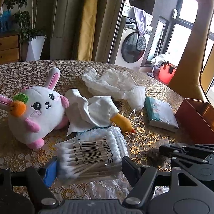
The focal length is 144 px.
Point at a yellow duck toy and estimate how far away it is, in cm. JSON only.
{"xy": [122, 123], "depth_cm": 28.9}
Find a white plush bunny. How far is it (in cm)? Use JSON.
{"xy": [38, 114], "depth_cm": 19.9}
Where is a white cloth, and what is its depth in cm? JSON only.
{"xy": [92, 111], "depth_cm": 28.5}
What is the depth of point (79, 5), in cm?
112.5
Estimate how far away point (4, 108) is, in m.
0.181
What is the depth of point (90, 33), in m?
1.311
